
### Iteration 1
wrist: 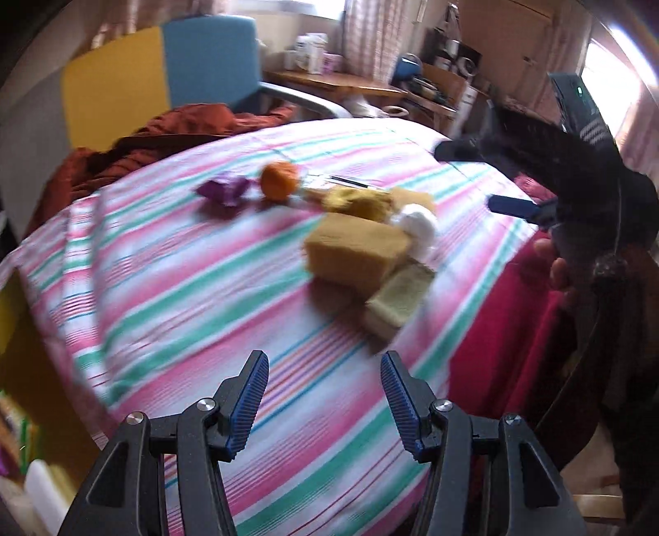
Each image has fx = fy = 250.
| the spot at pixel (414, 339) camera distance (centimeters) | 20.4 |

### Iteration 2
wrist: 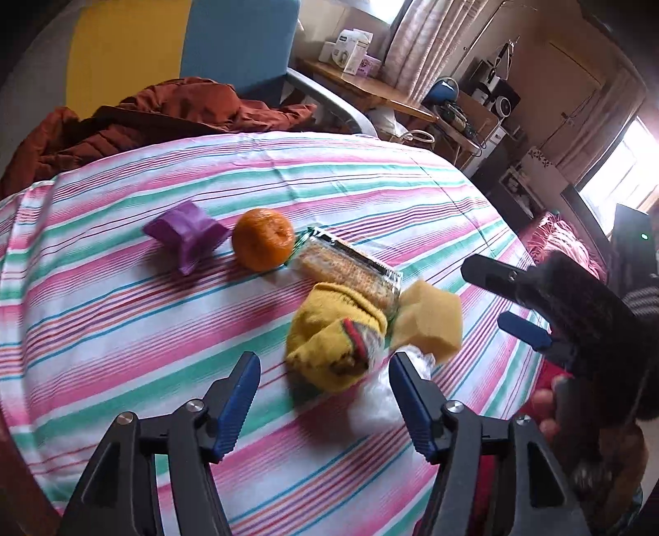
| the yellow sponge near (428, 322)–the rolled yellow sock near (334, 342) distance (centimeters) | 9.3 |
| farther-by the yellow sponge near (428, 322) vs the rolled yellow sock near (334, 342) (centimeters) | 4.9 |
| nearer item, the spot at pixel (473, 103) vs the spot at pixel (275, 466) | spot at pixel (275, 466) |
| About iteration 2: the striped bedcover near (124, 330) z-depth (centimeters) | 13.7 |
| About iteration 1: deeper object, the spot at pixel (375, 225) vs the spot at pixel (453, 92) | spot at pixel (453, 92) |
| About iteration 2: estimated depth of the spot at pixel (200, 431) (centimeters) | 6.7 |
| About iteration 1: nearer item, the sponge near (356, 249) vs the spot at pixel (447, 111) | sponge near (356, 249) |
